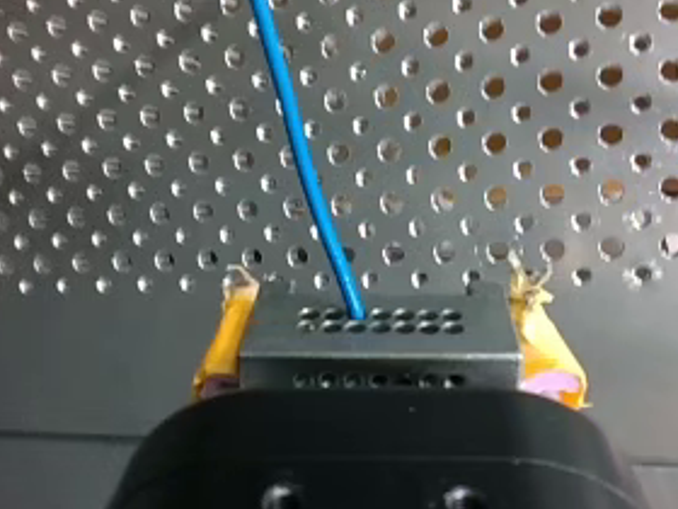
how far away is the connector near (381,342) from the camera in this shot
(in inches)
4.3 in

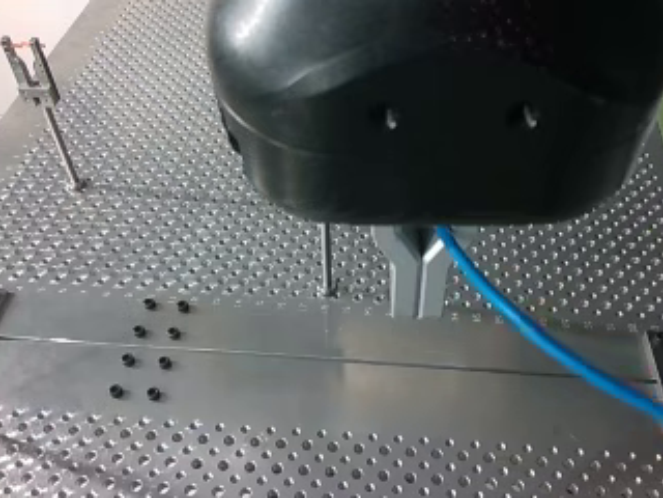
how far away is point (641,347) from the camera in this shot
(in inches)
21.7 in

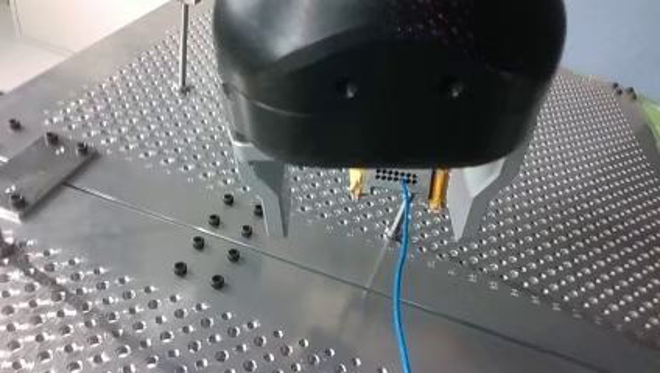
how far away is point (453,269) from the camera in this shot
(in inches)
17.5 in

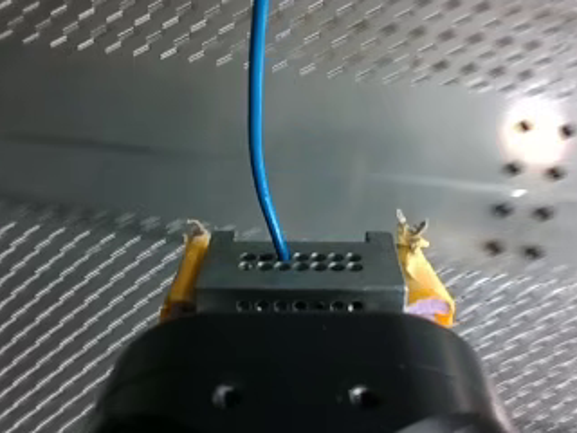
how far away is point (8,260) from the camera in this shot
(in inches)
17.2 in

